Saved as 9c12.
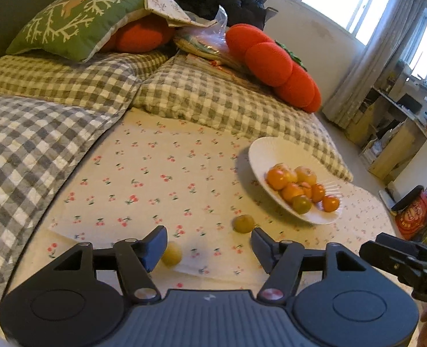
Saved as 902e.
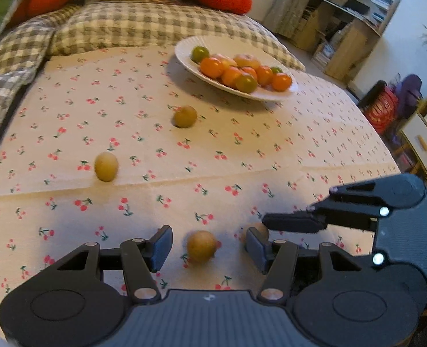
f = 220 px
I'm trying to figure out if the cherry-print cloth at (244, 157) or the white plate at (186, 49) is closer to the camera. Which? The cherry-print cloth
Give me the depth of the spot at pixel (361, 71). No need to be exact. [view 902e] About 1548 mm
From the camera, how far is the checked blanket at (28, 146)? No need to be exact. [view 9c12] About 196 mm
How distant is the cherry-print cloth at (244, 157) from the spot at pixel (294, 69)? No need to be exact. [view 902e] About 388 mm
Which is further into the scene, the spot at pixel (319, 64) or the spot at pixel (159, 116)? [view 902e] The spot at pixel (319, 64)
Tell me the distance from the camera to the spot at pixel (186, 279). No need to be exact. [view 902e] About 164 mm
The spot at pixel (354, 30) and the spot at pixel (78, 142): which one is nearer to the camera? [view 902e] The spot at pixel (78, 142)
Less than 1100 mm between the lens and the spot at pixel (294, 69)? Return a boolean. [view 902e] True
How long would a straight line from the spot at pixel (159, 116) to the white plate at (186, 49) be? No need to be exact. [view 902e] About 151 mm
